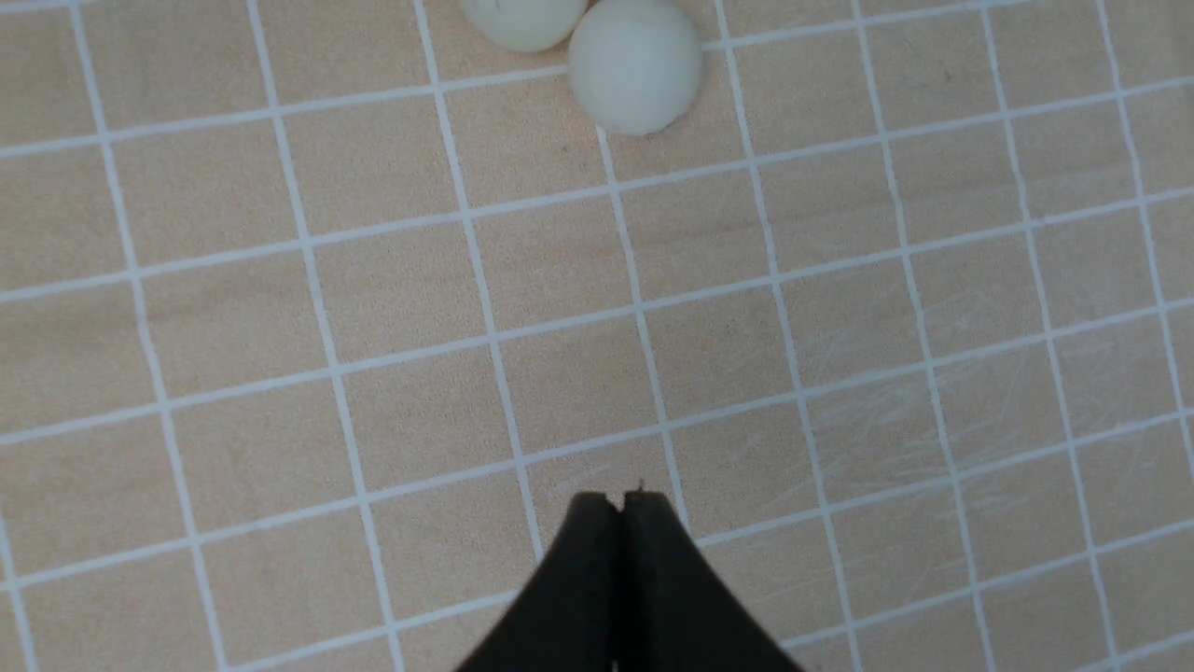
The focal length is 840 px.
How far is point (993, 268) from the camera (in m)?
0.292
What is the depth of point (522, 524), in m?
0.260
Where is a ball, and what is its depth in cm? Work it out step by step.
Position in the image: (636, 63)
Opposite edges: (568, 68), (701, 68)
Apparent size = 701 - 568 = 133 px
True size ≈ 3.8 cm
Depth = focal length × true size / apparent size = 840 × 3.8 / 133 = 24.0 cm
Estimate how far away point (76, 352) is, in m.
0.236
